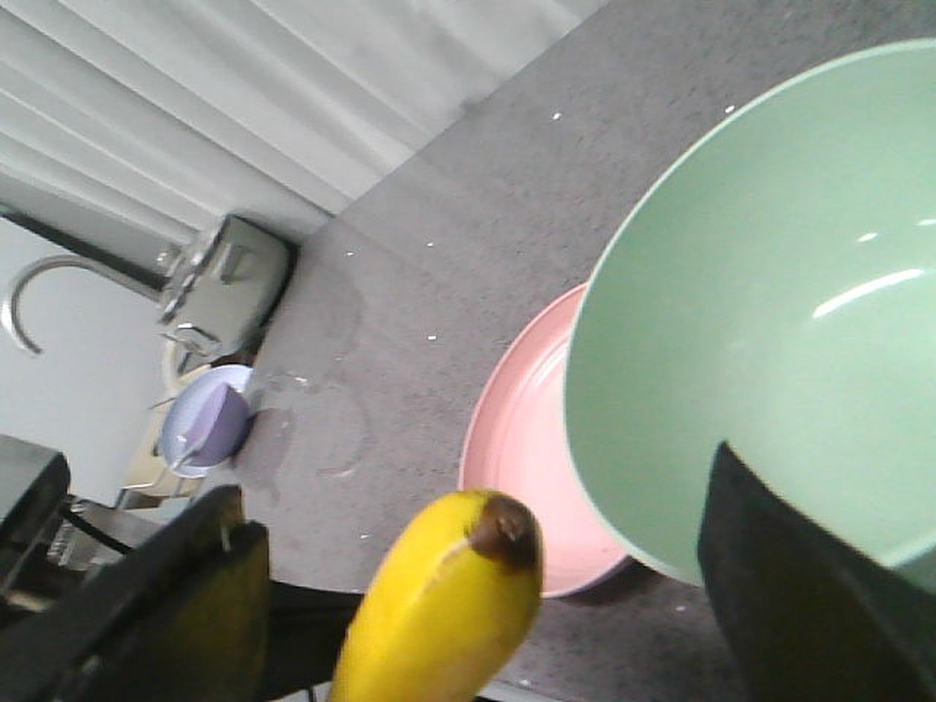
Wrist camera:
[request] Lateral shift needed to align the end effector with the plate at <521, 438>? Round it.
[reply] 3 centimetres right
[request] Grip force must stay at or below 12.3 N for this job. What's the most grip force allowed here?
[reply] 12.3 N
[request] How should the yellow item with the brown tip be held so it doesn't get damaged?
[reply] Gently, without squeezing hard
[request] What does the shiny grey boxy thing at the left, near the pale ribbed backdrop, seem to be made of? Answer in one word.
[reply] Metal
[request] How much further along its pointing direction must the tool tip go to reach the level of the bowl at <759, 293>? Round it.
[reply] Around 21 centimetres
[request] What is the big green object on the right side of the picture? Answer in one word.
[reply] Bowl
[request] How should I move, left or right, to get my gripper in line with the bowl at <759, 293>?
[reply] Right
